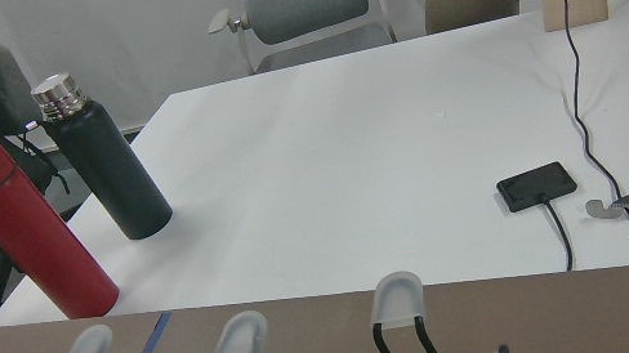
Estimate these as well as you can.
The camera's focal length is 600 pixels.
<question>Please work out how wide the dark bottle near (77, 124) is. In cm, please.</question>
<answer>6.7 cm</answer>
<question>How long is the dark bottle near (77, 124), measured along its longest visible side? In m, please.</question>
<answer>0.233 m</answer>
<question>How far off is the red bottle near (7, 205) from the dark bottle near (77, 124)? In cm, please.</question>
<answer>14.5 cm</answer>
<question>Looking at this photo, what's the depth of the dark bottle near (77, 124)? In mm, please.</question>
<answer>712 mm</answer>
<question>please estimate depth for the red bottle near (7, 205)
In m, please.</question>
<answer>0.606 m</answer>
